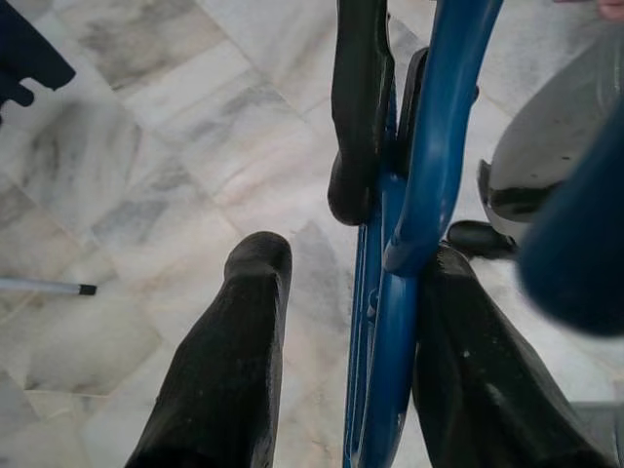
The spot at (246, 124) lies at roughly 87 cm from the camera.
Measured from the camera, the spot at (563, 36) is 85 cm away.
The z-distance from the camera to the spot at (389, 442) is 8 cm.
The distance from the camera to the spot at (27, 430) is 81 cm.
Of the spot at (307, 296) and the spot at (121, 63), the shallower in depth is the spot at (307, 296).
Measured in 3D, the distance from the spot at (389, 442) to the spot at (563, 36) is 105 cm.
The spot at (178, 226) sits 84 cm from the camera.
